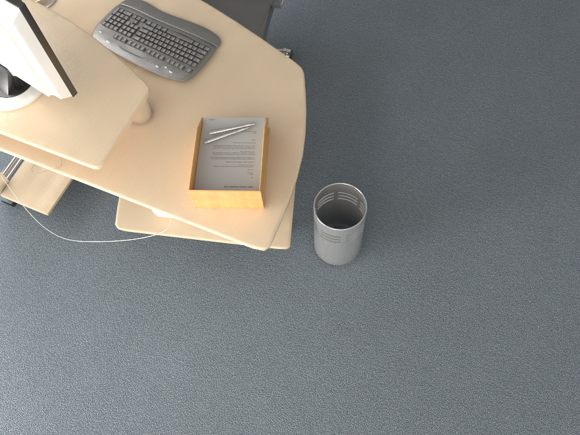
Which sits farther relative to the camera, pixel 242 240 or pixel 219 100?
pixel 219 100

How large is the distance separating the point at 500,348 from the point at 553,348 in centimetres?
21

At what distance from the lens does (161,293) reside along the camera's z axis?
254cm

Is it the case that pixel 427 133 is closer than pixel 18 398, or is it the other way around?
pixel 18 398

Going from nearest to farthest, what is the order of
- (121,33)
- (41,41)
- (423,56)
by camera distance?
(41,41)
(121,33)
(423,56)

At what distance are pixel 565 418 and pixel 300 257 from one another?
1.22 m

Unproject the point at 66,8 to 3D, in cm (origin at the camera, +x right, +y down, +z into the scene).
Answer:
(-89, -83, 231)

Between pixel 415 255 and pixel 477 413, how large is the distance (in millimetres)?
687

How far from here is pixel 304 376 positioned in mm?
2353

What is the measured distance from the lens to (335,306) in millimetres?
2478

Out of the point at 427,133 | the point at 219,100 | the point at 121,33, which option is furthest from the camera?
the point at 427,133

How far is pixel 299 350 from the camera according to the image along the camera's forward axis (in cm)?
240

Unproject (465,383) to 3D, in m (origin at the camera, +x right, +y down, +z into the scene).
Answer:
(0.70, 0.66, 2.32)

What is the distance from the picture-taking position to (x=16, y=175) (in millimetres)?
2679

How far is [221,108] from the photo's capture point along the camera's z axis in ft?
6.76

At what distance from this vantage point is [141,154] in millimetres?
1989

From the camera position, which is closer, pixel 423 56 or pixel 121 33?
pixel 121 33

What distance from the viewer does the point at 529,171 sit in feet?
8.93

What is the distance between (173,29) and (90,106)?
52 centimetres

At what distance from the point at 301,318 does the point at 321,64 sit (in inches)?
53.9

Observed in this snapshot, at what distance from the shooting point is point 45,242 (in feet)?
8.77

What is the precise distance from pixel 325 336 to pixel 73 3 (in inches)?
66.4

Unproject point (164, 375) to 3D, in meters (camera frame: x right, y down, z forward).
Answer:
(-0.52, 0.65, 2.38)
